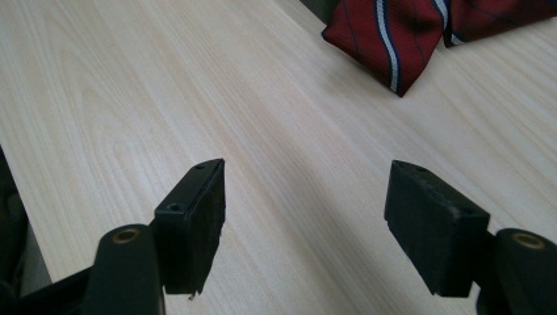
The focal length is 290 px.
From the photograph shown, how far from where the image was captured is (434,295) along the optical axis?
141 mm

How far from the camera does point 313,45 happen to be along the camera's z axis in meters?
0.188

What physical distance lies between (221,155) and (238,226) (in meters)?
0.044

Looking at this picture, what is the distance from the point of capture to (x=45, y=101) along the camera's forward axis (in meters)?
0.205

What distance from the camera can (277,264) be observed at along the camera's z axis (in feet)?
0.506

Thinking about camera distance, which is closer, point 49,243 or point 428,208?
point 428,208

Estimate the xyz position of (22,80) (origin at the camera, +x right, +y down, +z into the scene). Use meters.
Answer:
(-0.191, -0.058, 0.213)

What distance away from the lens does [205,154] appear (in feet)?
0.582

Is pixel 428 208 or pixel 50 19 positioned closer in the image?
pixel 428 208

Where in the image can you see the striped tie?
(396, 40)

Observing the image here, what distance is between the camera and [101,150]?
0.188m

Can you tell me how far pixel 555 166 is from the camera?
15.0 cm

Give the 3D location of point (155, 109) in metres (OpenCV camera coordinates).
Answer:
(-0.082, -0.032, 0.191)

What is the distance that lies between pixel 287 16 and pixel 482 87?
13.1 centimetres

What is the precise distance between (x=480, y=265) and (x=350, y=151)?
0.338 feet

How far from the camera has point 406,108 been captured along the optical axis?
0.169 metres

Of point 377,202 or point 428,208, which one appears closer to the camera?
point 428,208

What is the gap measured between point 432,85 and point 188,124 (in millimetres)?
153
